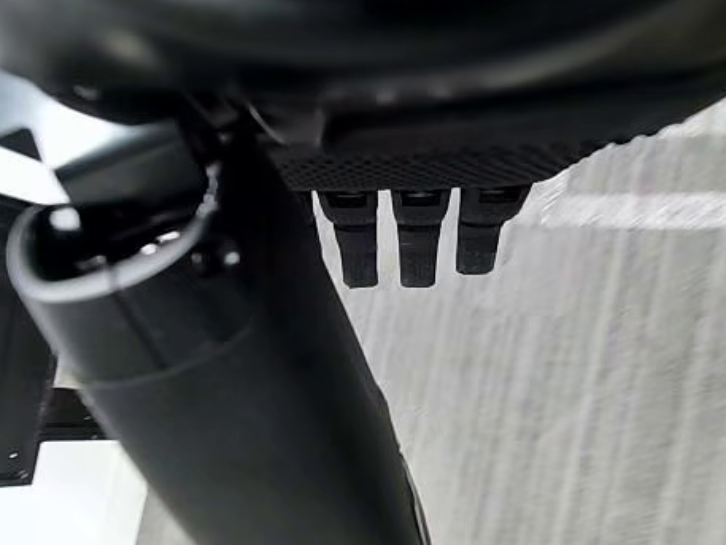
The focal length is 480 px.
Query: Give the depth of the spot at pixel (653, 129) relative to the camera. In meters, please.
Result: The camera is 0.060 meters from the spot at pixel (653, 129).
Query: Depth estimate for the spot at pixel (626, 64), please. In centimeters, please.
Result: Its depth is about 4.8 centimeters.
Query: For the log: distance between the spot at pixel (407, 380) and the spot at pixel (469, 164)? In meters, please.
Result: Around 0.753 meters.
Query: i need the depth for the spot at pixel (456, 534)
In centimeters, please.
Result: Depth: 67.3 centimeters.
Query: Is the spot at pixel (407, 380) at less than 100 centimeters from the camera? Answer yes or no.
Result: yes
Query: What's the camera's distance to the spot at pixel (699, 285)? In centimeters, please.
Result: It's 54.4 centimeters away.
